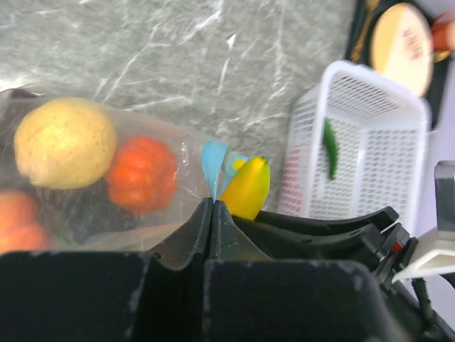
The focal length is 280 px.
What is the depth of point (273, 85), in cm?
44.9
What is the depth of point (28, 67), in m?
0.297
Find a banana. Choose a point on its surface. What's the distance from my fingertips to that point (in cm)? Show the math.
Where the fingertips would meet: pixel (215, 206), depth ≈ 14.9 cm
Banana: pixel (245, 194), depth ≈ 22.7 cm
Forward = object depth − fingertip depth = 22.7 − 14.9 = 7.8 cm
Right of the fingertips ≈ 2.1 cm
Down from the fingertips ≈ 0.0 cm
Straight-line distance = √(forward² + right² + down²) = √(7.8² + 2.1² + 0.0²) = 8.1 cm
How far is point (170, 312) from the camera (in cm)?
5.3
